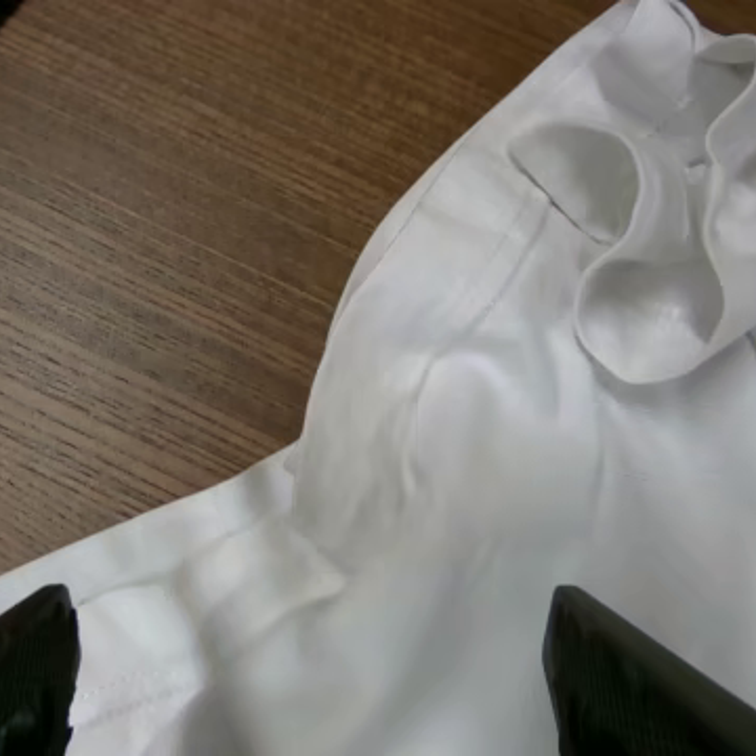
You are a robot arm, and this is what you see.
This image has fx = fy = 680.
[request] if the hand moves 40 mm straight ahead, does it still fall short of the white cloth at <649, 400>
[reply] Yep.
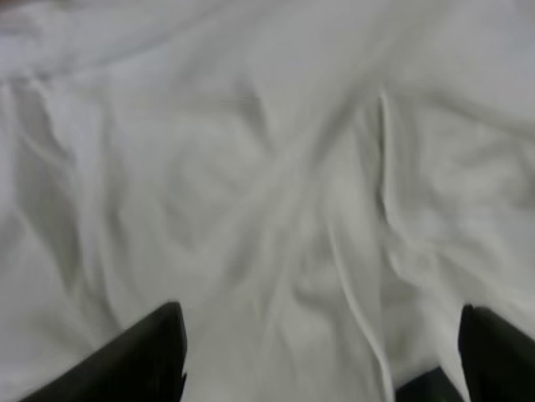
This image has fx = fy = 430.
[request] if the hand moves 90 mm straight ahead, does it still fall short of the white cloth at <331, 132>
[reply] Yep.
